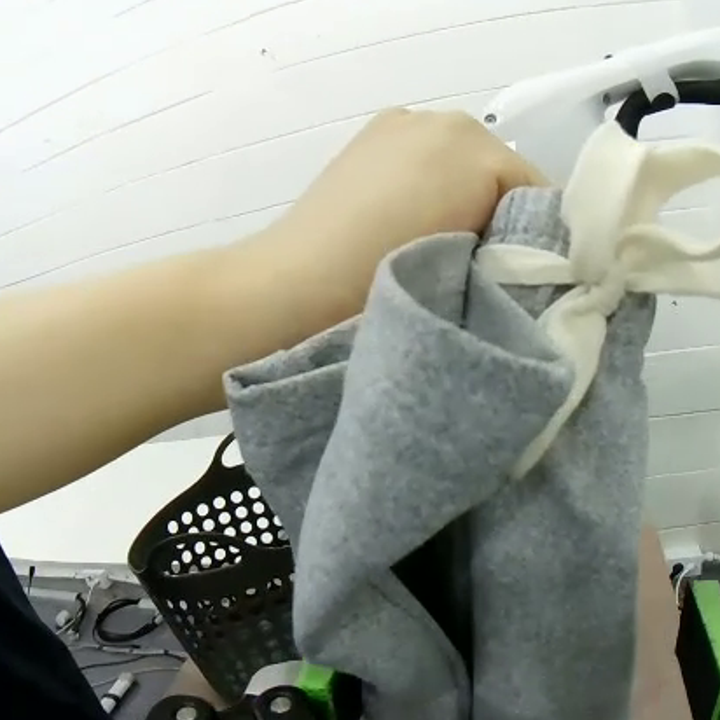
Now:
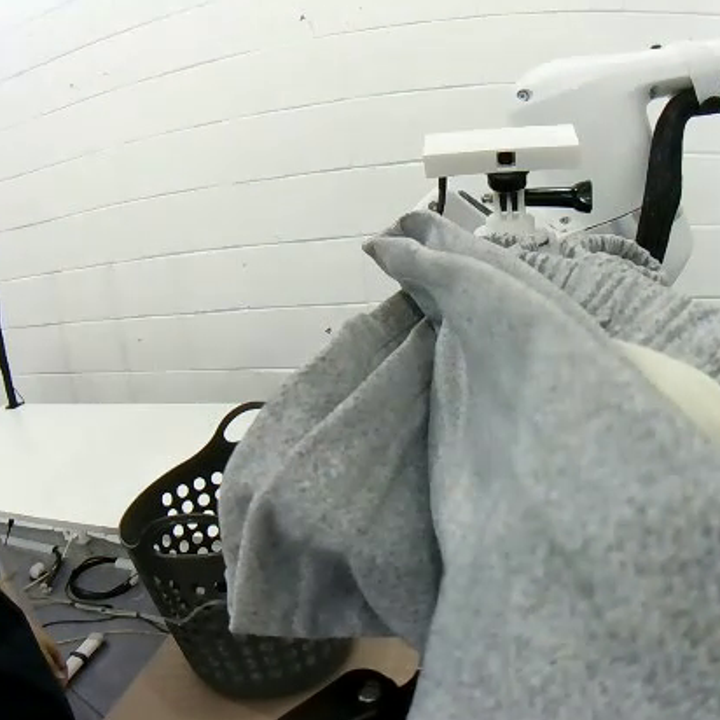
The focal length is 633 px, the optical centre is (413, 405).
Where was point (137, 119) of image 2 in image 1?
[114, 167]
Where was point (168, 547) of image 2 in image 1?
[178, 573]
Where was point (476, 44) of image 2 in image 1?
[434, 58]
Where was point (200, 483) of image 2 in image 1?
[203, 509]
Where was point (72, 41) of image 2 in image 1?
[43, 97]
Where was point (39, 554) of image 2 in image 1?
[63, 603]
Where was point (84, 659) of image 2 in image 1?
[117, 700]
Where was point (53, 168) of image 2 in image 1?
[37, 223]
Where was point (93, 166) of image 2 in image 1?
[76, 218]
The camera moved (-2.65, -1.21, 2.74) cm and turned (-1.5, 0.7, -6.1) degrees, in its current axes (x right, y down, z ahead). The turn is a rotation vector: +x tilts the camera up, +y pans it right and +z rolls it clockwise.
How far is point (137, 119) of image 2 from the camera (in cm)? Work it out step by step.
Match in image 1: (114, 167)
Lens distortion: too large to triangulate
Depth by eye ≈ 161.3 cm
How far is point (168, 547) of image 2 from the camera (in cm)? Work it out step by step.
Match in image 1: (178, 573)
Lens distortion: too large to triangulate
Depth by eye ≈ 60.6 cm
